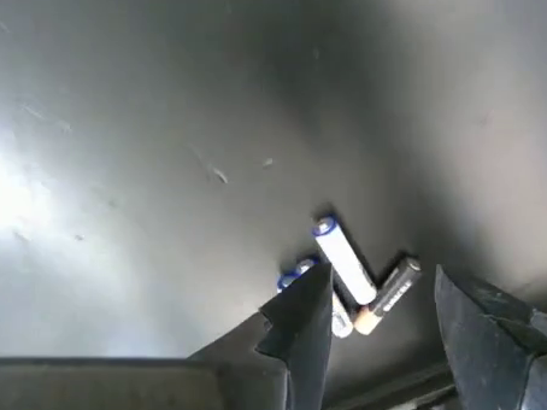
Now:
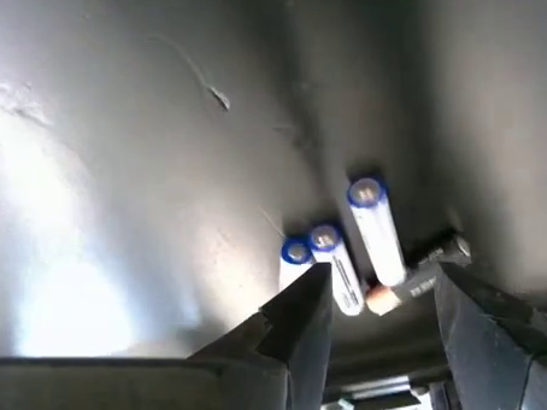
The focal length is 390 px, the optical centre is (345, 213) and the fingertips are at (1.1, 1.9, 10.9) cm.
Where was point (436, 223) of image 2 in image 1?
[392, 249]
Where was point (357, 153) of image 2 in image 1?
[315, 200]
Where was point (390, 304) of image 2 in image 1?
[373, 323]
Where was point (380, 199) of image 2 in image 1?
[336, 230]
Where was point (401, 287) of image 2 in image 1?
[377, 307]
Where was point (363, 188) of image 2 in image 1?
[321, 224]
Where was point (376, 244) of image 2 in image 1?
[344, 269]
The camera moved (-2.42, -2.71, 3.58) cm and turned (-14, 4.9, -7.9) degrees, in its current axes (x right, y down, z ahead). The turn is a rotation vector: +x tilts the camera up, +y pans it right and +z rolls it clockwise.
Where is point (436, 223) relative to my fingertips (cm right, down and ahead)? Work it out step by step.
Same point in image 1: (392, 249)
Lens distortion: small
With the camera's turn undone = (392, 249) rotated by (14, -4.9, 7.9) degrees = (360, 157)
Shift in x = 360 - 436 = -76 px
Pixels from centre = 360 - 345 = 15 px
Depth = (focal length × move right - pixels from centre × move ahead) / shift = (390 × (-2.42) - 15 × 3.58) / (-76) = (-943.8 - 53.7) / (-76) = -997.5 / (-76) = 13.1 cm
Right of the camera = (x - centre x) × depth / focal length = (436 - 345) × 13.1 / 390 = 3.1 cm
Down from the camera = (y - centre y) × depth / focal length = (223 - 213) × 13.1 / 390 = 0.3 cm
From the fingertips = (right, down, depth) - fingertips = (3.1, 0.3, 13.1) - (1.1, 1.9, 10.9) = (2.0, -1.6, 2.2) cm
Would the fingertips close on that exact spot? no
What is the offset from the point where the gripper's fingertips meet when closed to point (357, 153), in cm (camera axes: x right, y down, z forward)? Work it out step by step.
Same point in image 1: (315, 200)
Lens distortion: small
With the camera's turn undone = (315, 200) rotated by (14, -4.9, 7.9) degrees = (288, 95)
Shift in x = 288 - 357 = -69 px
Pixels from centre = 288 - 345 = -57 px
Depth = (focal length × move right - pixels from centre × move ahead) / shift = (390 × (-2.42) - (-57) × 3.58) / (-69) = (-943.8 - (-204.06)) / (-69) = -739.74 / (-69) = 10.7 cm
Right of the camera = (x - centre x) × depth / focal length = (357 - 345) × 10.7 / 390 = 0.3 cm
Down from the camera = (y - centre y) × depth / focal length = (153 - 213) × 10.7 / 390 = -1.6 cm
From the fingertips = (right, down, depth) - fingertips = (0.3, -1.6, 10.7) - (1.1, 1.9, 10.9) = (-0.8, -3.5, -0.2) cm
Would the fingertips close on that exact spot? no
